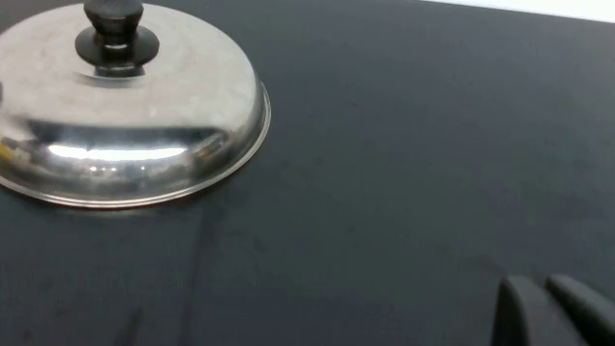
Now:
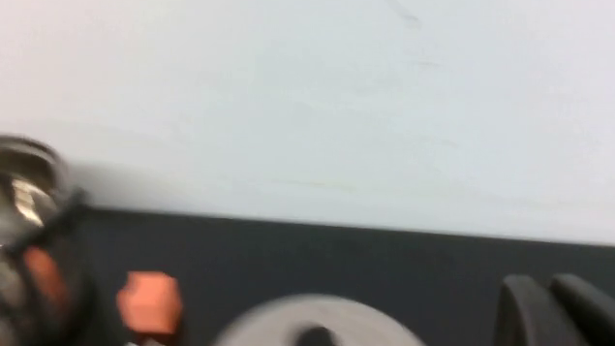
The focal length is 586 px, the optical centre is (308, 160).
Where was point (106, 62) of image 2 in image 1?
out of view
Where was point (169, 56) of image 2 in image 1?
out of view
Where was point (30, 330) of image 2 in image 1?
out of view
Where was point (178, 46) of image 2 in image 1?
out of view
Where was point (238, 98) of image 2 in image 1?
out of view
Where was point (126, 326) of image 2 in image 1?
out of view
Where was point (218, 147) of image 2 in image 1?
out of view
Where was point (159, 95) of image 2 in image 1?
out of view
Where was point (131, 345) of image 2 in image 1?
out of view
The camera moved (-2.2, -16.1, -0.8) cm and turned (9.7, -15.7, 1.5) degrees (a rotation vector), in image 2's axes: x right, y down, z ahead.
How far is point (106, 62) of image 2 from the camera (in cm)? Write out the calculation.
In image 1: out of view, so can't triangulate
Depth ≈ 60.8 cm
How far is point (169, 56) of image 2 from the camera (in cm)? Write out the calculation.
In image 1: out of view, so can't triangulate
Depth ≈ 58.6 cm
